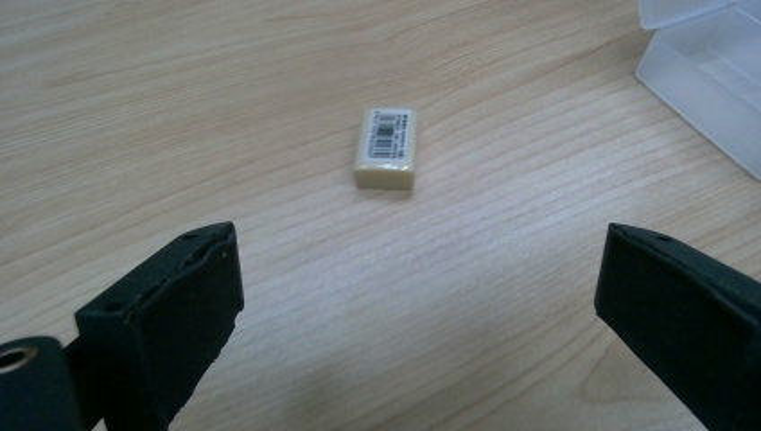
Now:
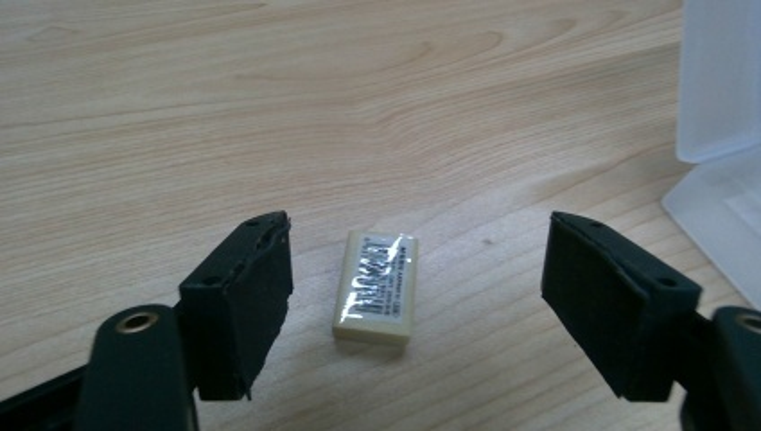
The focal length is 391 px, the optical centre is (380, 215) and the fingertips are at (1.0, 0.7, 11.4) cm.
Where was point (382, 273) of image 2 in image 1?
[390, 132]
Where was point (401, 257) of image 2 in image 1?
[404, 121]
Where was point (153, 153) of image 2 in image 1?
[210, 80]
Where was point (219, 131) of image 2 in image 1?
[256, 61]
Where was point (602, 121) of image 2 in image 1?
[583, 18]
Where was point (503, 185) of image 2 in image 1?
[493, 75]
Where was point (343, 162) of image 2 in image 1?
[358, 71]
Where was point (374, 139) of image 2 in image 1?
[382, 52]
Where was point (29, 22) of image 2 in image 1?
[103, 1]
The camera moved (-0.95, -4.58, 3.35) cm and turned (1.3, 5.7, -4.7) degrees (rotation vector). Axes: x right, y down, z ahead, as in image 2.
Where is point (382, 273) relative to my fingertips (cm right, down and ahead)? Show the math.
Match in image 1: (390, 132)
Lens distortion: small
Corrected for the turn = (390, 132) rotated by (-1.3, -5.7, 4.7) degrees = (358, 141)
Parallax in y = 141 - 273 = -132 px
Pixels from centre = 141 - 215 = -74 px
Depth = (focal length * move down - pixels from centre * move ahead) / parallax = (391 * (-4.58) - (-74) * 3.35) / (-132) = (-1790.78 - (-247.9)) / (-132) = -1542.88 / (-132) = 11.7 cm
Right of the camera = (x - centre x) * depth / focal length = (382 - 380) * 11.7 / 391 = 0.1 cm
Down from the camera = (y - centre y) * depth / focal length = (273 - 215) * 11.7 / 391 = 1.7 cm
Offset = (right, down, depth) - fingertips = (0.1, 1.7, 11.7) - (1.0, 0.7, 11.4) = (-0.9, 1.0, 0.3) cm
Would the fingertips close on that exact spot? maybe
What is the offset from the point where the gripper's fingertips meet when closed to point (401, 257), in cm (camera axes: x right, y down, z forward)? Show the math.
Match in image 1: (404, 121)
Lens distortion: small
Corrected for the turn = (404, 121) rotated by (-1.3, -5.7, 4.7) degrees = (372, 131)
Parallax in y = 131 - 257 = -126 px
Pixels from centre = 131 - 215 = -84 px
Depth = (focal length * move down - pixels from centre * move ahead) / parallax = (391 * (-4.58) - (-84) * 3.35) / (-126) = (-1790.78 - (-281.4)) / (-126) = -1509.38 / (-126) = 12.0 cm
Right of the camera = (x - centre x) * depth / focal length = (401 - 380) * 12.0 / 391 = 0.6 cm
Down from the camera = (y - centre y) * depth / focal length = (257 - 215) * 12.0 / 391 = 1.3 cm
Offset = (right, down, depth) - fingertips = (0.6, 1.3, 12.0) - (1.0, 0.7, 11.4) = (-0.4, 0.6, 0.6) cm
Would the fingertips close on that exact spot? yes
